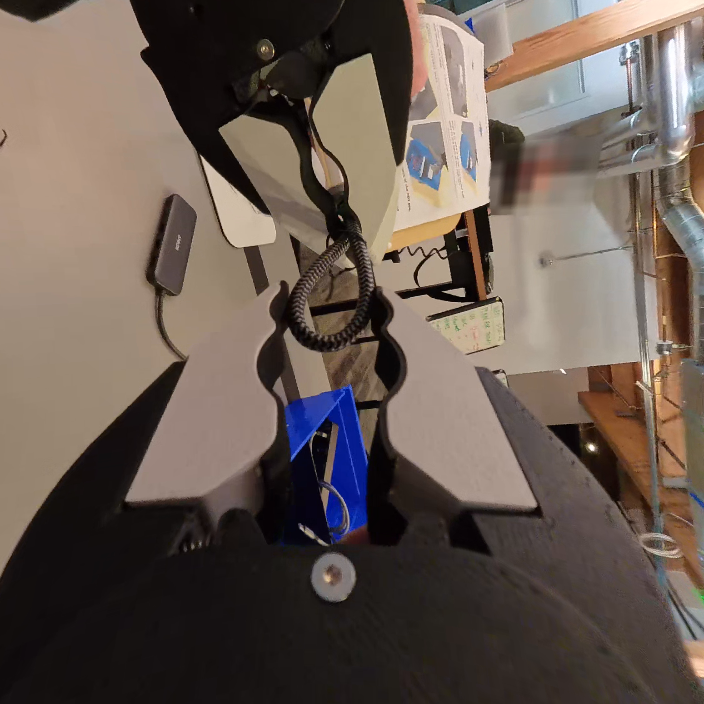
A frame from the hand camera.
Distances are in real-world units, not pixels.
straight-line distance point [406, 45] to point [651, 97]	345.3 cm.
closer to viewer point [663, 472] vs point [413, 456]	Point [413, 456].
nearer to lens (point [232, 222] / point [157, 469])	Point [157, 469].
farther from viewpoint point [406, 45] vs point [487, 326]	Point [487, 326].
